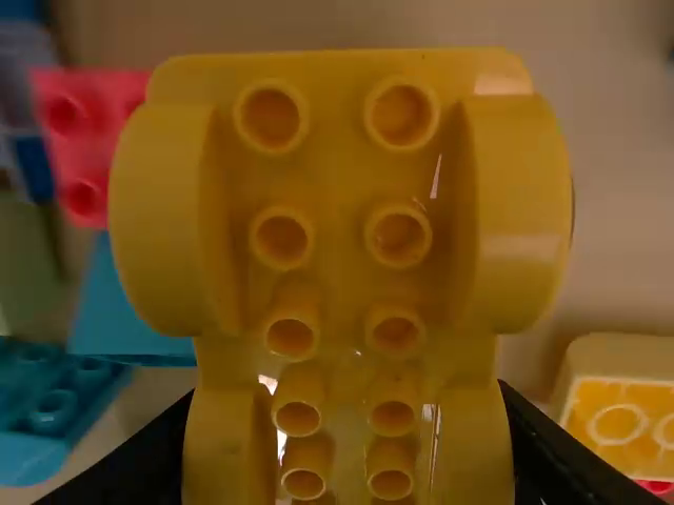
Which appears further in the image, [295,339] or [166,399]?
[166,399]

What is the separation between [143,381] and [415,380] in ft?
0.339

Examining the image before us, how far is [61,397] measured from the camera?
110 millimetres

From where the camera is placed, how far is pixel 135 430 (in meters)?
0.144

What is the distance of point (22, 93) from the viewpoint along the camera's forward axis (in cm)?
8.6

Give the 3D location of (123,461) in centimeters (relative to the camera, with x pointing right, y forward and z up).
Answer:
(-3.3, 6.0, -3.0)

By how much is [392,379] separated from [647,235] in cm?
8.3

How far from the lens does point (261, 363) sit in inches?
2.72

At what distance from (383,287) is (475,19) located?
6.6 centimetres

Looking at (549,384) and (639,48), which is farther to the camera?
(549,384)

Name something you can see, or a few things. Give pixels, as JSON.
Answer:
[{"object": "yellow block", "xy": [339, 238]}]

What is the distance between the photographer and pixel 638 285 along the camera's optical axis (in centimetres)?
11.1

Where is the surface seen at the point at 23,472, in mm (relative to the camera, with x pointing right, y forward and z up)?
(-82, 104, -55)

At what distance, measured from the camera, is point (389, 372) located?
0.070 meters

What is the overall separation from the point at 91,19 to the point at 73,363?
0.092 metres

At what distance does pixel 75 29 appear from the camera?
3.67 inches

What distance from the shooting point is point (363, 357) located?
69 millimetres
